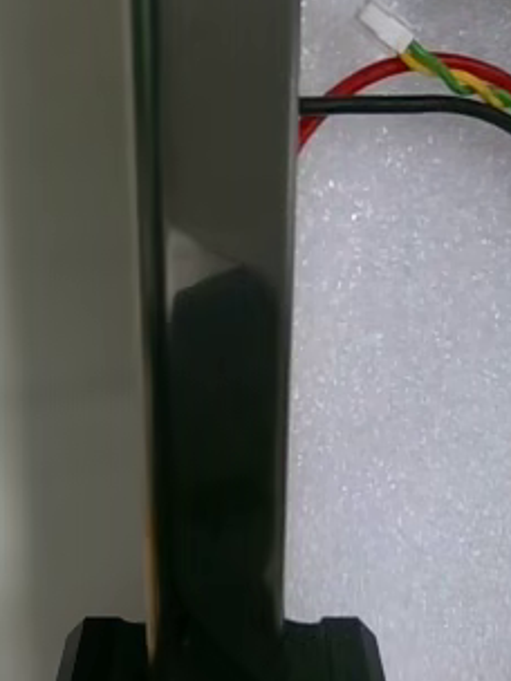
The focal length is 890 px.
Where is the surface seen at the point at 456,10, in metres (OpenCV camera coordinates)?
(0.027, -0.045, 0.117)

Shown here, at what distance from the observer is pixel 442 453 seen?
153 mm

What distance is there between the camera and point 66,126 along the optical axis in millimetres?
105

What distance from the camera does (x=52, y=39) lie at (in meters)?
0.100

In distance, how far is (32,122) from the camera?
0.340 feet

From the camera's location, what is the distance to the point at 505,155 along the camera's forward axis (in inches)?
5.14

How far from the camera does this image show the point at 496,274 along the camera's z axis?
0.460 feet

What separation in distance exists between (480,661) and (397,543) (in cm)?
3.9

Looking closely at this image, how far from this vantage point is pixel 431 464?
0.153 meters

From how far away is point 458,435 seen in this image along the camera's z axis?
15.3 centimetres

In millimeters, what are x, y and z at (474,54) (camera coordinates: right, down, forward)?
(31, -40, 120)

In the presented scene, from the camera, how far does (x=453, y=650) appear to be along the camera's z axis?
0.176 metres

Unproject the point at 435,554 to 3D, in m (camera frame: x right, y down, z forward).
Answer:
(0.032, 0.037, 0.163)
